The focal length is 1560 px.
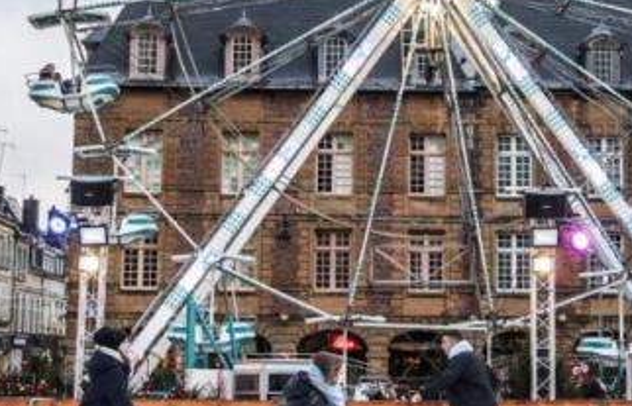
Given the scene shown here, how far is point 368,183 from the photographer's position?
40.1 m

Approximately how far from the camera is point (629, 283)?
78.1 ft

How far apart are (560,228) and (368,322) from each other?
175 inches

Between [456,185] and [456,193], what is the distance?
30cm

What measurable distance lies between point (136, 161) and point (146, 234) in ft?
53.3

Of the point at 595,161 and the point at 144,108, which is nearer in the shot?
the point at 595,161

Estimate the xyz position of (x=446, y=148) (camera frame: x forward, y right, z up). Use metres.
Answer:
(40.18, 3.36, 1.41)

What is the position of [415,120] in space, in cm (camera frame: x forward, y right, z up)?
(4040, 256, 213)

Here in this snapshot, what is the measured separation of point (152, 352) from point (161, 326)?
382 millimetres

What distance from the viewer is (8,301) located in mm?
69333

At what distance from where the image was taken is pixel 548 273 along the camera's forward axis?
81.1ft

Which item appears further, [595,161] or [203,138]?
[203,138]

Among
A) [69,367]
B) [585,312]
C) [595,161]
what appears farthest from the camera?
[69,367]

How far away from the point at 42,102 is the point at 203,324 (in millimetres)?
4254

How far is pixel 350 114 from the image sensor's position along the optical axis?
40.6 metres

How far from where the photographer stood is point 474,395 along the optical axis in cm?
1487

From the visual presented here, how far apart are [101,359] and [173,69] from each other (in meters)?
30.8

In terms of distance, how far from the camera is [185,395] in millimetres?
21772

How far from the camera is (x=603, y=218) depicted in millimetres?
39168

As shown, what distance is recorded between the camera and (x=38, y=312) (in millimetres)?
78495

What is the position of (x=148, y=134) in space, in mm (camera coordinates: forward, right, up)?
(40929, -4339, 1787)

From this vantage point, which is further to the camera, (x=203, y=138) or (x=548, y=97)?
(x=203, y=138)

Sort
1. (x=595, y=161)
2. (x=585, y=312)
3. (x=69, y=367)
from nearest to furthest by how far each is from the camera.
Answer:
(x=595, y=161), (x=585, y=312), (x=69, y=367)
